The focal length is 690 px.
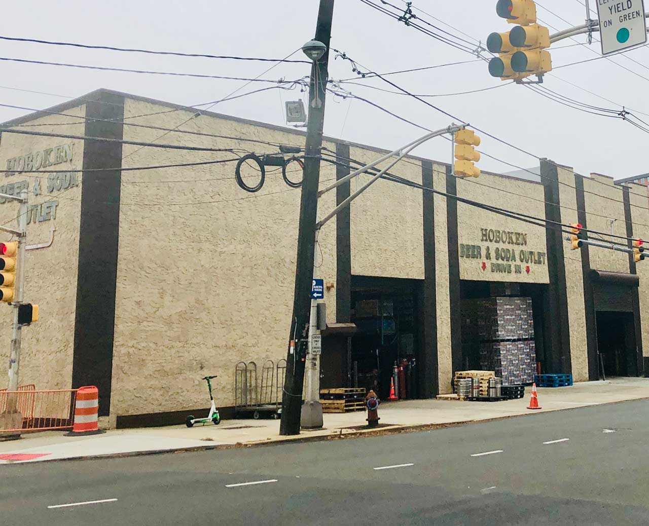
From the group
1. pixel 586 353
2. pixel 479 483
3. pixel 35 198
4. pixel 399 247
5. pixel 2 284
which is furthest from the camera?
pixel 586 353

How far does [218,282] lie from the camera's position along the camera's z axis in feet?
70.2

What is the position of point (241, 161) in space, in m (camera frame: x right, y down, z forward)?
(-2.01, -2.45, 16.64)

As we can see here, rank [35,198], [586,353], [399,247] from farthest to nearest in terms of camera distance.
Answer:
1. [586,353]
2. [399,247]
3. [35,198]

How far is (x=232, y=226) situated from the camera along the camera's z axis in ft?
72.0

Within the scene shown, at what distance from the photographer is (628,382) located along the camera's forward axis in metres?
34.4

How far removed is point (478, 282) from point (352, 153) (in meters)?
10.6

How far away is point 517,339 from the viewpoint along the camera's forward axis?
31438mm

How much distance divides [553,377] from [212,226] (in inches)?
731

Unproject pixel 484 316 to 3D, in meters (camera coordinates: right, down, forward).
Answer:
(7.11, 2.38, 30.66)

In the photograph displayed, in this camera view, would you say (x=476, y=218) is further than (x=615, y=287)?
No

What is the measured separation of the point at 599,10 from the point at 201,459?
391 inches

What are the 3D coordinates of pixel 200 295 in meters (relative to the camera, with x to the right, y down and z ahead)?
(-3.76, 0.98, 20.92)

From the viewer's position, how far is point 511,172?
41.3m

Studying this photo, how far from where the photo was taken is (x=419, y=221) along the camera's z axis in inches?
1105

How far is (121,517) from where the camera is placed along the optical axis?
7.87m

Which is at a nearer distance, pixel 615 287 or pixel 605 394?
pixel 605 394

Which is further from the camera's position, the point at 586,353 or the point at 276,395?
the point at 586,353

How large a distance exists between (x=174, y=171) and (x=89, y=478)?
1168cm

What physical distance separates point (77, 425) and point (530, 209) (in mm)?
23873

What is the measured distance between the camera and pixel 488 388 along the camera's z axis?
26188 mm

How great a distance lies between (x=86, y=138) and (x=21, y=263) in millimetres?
4451

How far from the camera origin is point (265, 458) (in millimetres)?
12742
